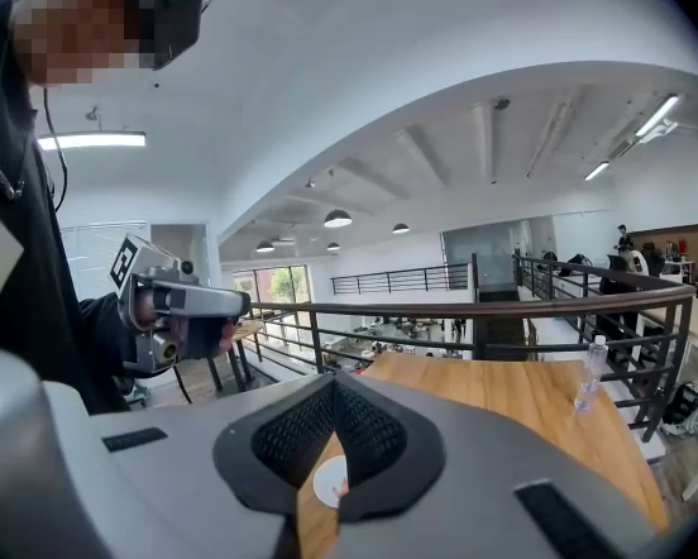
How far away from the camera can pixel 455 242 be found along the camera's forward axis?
563.4 cm

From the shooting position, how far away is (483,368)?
2.195ft

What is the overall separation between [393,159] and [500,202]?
10.875ft

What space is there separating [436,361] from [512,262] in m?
6.054

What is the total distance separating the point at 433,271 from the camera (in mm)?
5917

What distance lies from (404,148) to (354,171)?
1.154 metres

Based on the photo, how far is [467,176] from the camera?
15.423ft

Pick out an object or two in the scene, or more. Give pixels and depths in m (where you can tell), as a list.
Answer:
- black railing [463, 310]: 0.863 m
- clear water bottle [589, 371]
- plate [326, 482]

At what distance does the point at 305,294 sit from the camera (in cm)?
805.5

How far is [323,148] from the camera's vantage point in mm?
1193

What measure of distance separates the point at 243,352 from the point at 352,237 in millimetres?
6053

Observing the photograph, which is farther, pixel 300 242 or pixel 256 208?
pixel 300 242

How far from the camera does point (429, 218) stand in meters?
5.684

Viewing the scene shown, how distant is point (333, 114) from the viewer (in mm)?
1123

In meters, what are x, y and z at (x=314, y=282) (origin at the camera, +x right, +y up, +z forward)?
(-1.465, -0.130, 7.962)

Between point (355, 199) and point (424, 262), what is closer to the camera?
point (355, 199)

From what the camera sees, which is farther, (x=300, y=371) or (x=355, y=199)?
(x=355, y=199)

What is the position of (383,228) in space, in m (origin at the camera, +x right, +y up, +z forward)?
(1.231, 1.805, 6.601)
